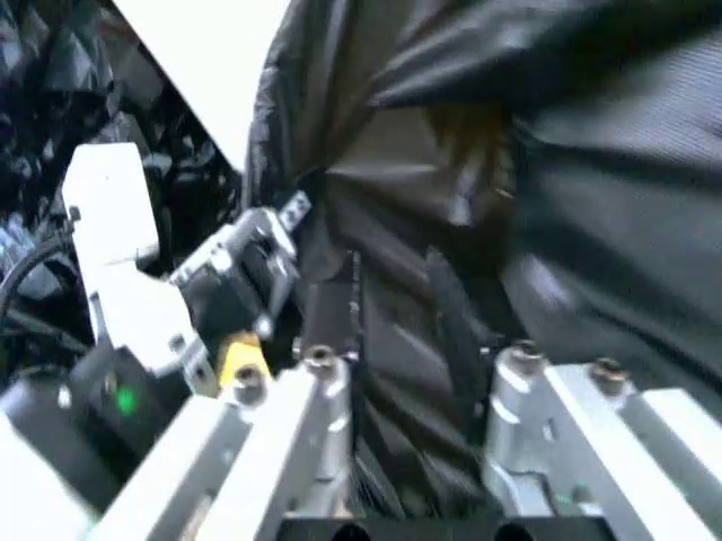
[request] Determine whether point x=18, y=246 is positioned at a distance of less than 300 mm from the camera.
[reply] no
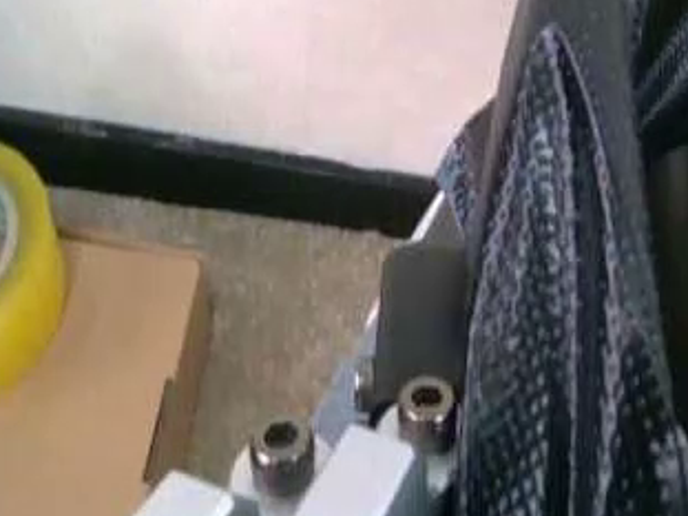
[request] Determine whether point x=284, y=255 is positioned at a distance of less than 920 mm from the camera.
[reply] yes
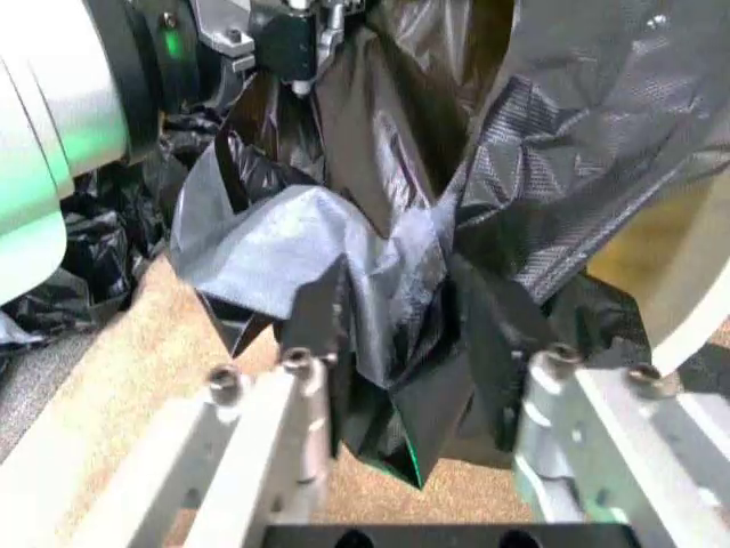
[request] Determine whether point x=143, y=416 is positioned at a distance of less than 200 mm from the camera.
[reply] no
